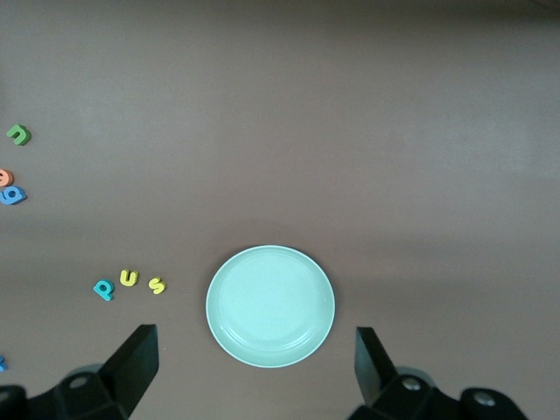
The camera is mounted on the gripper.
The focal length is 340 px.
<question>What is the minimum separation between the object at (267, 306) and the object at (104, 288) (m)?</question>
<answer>0.150 m</answer>
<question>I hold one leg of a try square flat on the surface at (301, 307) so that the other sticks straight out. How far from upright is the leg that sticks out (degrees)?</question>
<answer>4 deg</answer>
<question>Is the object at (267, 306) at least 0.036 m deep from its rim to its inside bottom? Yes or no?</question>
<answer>no</answer>
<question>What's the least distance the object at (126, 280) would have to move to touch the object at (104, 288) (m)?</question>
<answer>0.015 m</answer>
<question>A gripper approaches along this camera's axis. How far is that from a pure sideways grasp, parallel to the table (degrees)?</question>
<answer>83 deg</answer>
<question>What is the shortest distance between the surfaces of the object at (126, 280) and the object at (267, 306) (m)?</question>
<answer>0.115 m</answer>
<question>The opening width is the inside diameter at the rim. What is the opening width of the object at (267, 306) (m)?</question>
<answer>0.187 m</answer>
